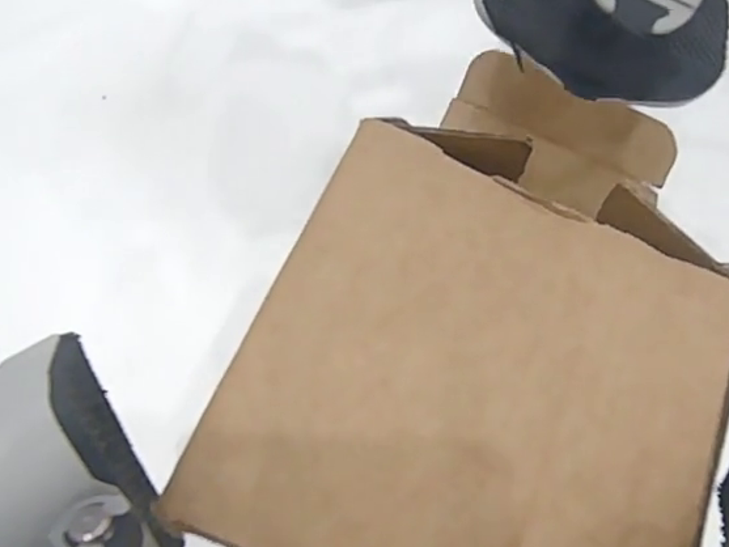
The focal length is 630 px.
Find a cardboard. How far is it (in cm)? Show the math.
Position in the image: (463, 419)
Opposite edges: (283, 269), (719, 442)
Apparent span = sqrt((719 - 283)^2 + (442 - 269)^2) = 469 px
Actual span ≈ 7.9 cm
Depth = focal length * actual span / apparent span = 630 * 7.9 / 469 = 10.6 cm
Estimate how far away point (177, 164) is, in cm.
19.9
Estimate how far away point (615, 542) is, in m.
0.096
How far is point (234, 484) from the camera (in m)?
0.090
